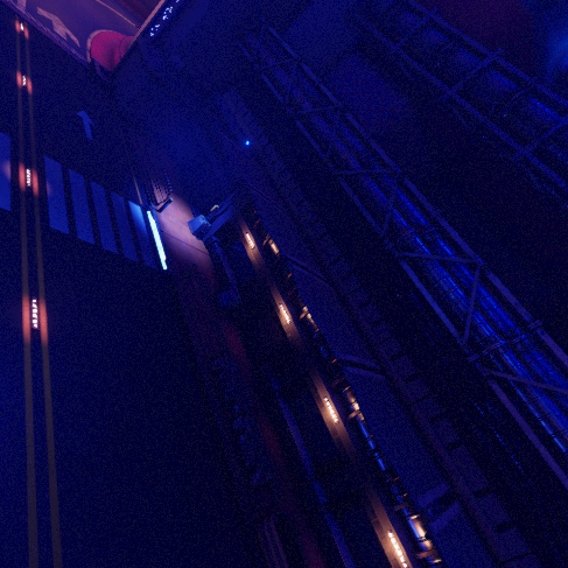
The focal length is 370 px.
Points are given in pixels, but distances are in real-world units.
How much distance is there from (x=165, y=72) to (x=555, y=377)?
2611cm

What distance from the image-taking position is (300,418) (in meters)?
17.0

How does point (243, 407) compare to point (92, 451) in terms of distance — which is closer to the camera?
point (92, 451)

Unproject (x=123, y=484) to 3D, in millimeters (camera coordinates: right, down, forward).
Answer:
(-4336, 5398, 9502)

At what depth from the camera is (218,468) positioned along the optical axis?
12639 millimetres

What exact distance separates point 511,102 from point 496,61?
2.41m

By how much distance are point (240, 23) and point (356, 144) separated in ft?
43.3

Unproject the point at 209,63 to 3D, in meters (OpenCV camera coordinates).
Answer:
(-5.12, -14.75, 25.48)

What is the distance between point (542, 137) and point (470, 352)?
33.4 feet

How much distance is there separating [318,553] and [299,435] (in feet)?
14.3

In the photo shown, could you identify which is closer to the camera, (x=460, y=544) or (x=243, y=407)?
(x=460, y=544)

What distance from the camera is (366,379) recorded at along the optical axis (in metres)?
12.0

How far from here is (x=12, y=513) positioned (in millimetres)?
7199

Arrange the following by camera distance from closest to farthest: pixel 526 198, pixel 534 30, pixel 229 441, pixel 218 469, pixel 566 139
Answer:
pixel 218 469 < pixel 229 441 < pixel 566 139 < pixel 534 30 < pixel 526 198

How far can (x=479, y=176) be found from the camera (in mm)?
27345

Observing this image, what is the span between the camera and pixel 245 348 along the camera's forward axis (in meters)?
18.9

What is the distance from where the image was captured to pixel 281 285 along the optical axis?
64.3ft

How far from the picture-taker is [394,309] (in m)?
16.4

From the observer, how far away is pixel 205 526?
10.8 metres

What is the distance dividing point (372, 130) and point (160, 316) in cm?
1672

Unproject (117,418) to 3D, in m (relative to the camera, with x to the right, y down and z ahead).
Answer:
(-4.98, 4.01, 10.61)

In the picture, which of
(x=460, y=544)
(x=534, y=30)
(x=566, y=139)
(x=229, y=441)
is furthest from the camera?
(x=534, y=30)

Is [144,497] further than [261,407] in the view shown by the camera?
No
